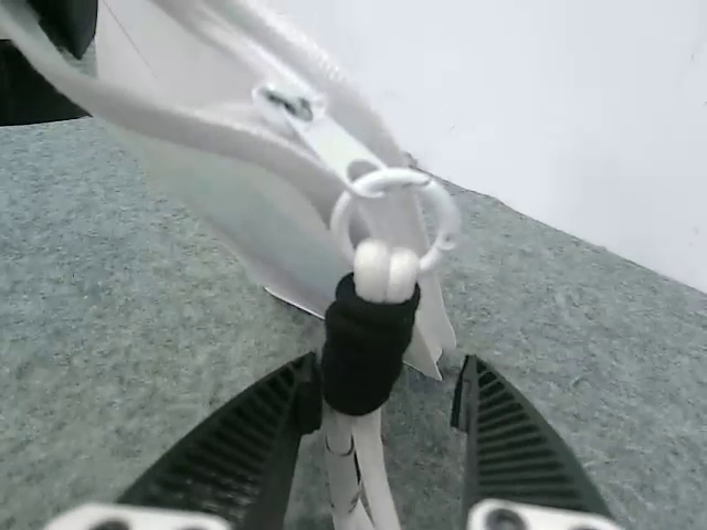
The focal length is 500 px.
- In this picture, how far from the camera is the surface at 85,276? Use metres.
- about 0.299 meters
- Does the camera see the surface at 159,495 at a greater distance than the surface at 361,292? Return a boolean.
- false
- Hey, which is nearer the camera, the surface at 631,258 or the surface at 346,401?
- the surface at 346,401
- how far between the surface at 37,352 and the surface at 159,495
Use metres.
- about 0.211 meters
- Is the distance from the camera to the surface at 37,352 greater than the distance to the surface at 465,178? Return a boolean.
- false
